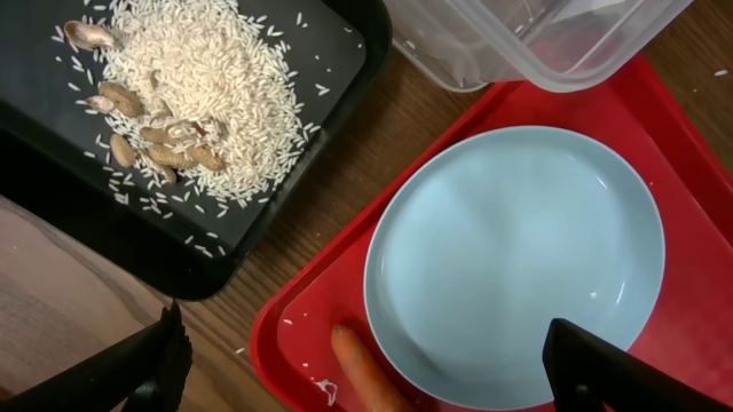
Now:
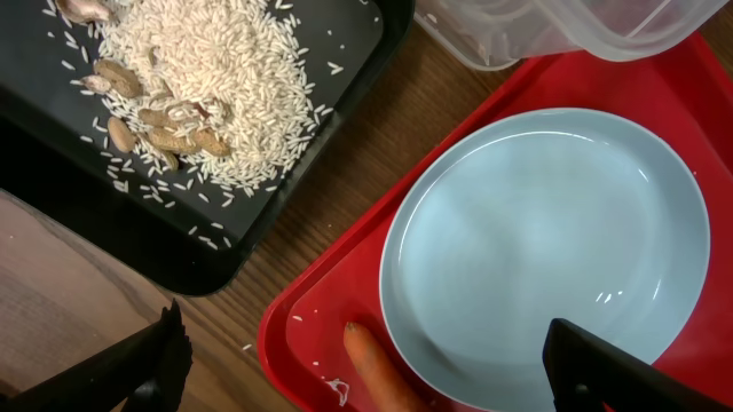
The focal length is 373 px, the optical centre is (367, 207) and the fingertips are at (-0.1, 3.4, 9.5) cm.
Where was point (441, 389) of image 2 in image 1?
[425, 388]
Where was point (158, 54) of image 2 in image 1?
[159, 77]
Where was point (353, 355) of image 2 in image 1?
[340, 356]
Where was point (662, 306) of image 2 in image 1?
[626, 306]
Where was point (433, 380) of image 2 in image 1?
[417, 379]
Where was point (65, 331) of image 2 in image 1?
[65, 337]
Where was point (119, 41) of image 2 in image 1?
[123, 65]
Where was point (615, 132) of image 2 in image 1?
[578, 147]
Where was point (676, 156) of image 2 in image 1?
[632, 169]
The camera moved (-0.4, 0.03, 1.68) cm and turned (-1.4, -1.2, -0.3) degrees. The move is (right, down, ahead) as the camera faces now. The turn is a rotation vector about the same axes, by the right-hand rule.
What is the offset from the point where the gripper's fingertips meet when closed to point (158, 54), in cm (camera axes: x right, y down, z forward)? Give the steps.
In image 1: (159, 77)
Lens distortion: small
Corrected for the turn = (159, 77) rotated by (1.4, 1.2, 0.3) degrees = (168, 67)
Parallax in y = 67 - 54 = 13 px
Pixels from centre = 67 - 207 = -140 px
Depth = (focal length × move down - pixels from centre × move ahead) / parallax = (373 × 0.03 - (-140) × 1.68) / 13 = (11.19 - (-235.2)) / 13 = 246.39 / 13 = 19.0 cm
Right of the camera = (x - centre x) × depth / focal length = (158 - 367) × 19.0 / 373 = -10.6 cm
Down from the camera = (y - centre y) × depth / focal length = (54 - 207) × 19.0 / 373 = -7.8 cm
From the fingertips = (right, down, depth) - fingertips = (-10.6, -7.8, 19.0) - (-0.1, 3.4, 9.5) = (-10.5, -11.2, 9.5) cm
Would the fingertips close on that exact spot? no
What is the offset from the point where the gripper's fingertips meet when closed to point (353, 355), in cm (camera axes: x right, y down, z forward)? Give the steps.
In image 1: (340, 356)
Lens distortion: small
Corrected for the turn = (340, 356) rotated by (1.4, 1.2, 0.3) degrees = (347, 345)
Parallax in y = 345 - 355 = -10 px
Pixels from centre = 345 - 207 = 138 px
Depth = (focal length × move down - pixels from centre × move ahead) / parallax = (373 × 0.03 - 138 × 1.68) / (-10) = (11.19 - 231.84) / (-10) = -220.65 / (-10) = 22.1 cm
Right of the camera = (x - centre x) × depth / focal length = (353 - 367) × 22.1 / 373 = -0.8 cm
Down from the camera = (y - centre y) × depth / focal length = (355 - 207) × 22.1 / 373 = 8.8 cm
From the fingertips = (right, down, depth) - fingertips = (-0.8, 8.8, 22.1) - (-0.1, 3.4, 9.5) = (-0.7, 5.4, 12.6) cm
Would the fingertips close on that exact spot? no
